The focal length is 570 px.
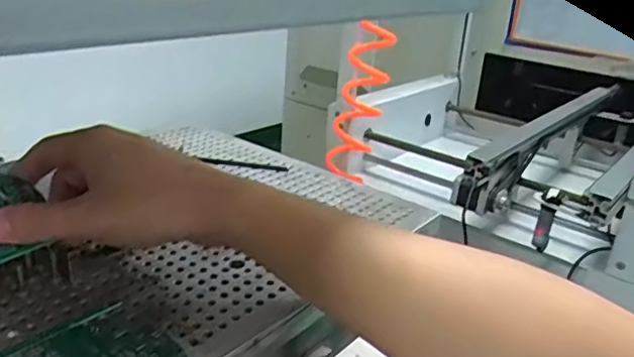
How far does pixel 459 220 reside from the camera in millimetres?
885

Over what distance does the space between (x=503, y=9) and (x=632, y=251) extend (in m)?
0.766

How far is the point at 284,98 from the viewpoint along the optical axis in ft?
6.418

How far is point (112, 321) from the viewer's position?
1.014 feet

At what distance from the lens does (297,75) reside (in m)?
1.913

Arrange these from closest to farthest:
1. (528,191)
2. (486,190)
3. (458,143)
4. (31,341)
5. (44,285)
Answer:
1. (31,341)
2. (44,285)
3. (486,190)
4. (528,191)
5. (458,143)

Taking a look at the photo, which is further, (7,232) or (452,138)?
(452,138)

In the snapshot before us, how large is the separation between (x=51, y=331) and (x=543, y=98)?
1.550m

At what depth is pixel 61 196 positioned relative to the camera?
350 millimetres

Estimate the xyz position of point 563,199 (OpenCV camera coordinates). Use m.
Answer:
(0.303, 0.025, 0.701)

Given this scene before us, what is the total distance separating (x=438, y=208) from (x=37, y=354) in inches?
29.12

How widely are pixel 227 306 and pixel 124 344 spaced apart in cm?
6.2

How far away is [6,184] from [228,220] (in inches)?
6.19

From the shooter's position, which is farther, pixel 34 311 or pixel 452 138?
pixel 452 138

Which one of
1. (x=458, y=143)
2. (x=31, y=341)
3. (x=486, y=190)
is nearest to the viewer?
(x=31, y=341)

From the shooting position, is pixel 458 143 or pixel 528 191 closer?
pixel 528 191

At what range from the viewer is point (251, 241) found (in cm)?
30.6

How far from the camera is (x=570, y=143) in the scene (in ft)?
3.864

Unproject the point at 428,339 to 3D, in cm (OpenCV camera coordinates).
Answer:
(5.7, 8.2, 29.1)

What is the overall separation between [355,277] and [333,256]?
0.052 ft

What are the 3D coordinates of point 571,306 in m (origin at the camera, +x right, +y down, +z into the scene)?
(0.126, 0.063, 0.281)

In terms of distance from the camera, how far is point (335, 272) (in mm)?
299

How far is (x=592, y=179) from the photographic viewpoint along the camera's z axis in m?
1.123
